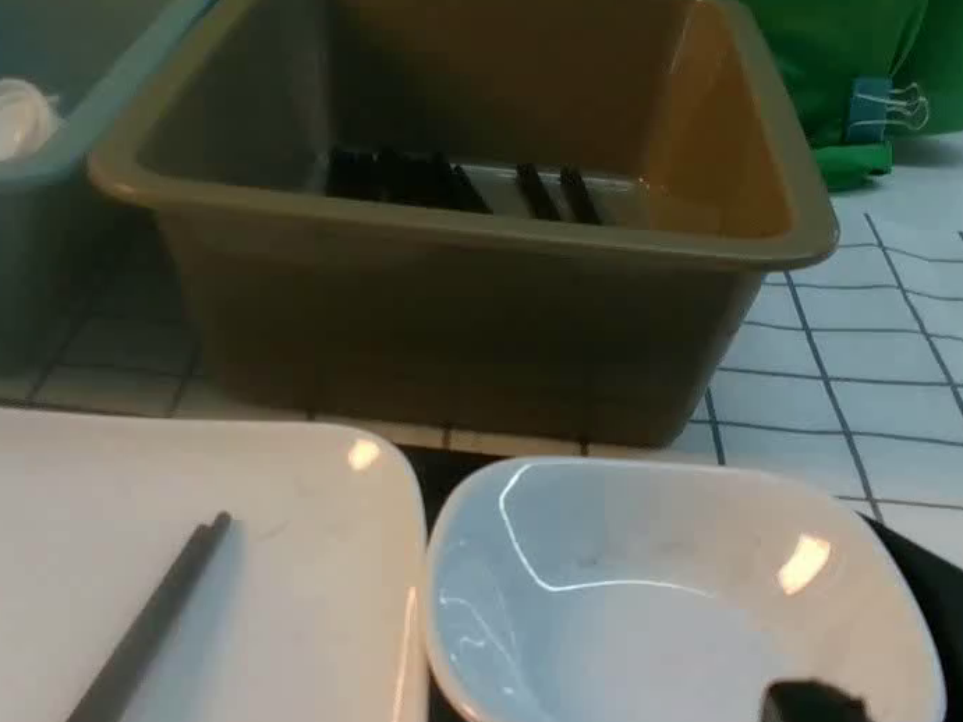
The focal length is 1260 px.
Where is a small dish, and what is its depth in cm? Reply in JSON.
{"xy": [647, 588], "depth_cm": 37.6}
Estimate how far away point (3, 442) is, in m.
0.391
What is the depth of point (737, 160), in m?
0.506
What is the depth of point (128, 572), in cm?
36.0
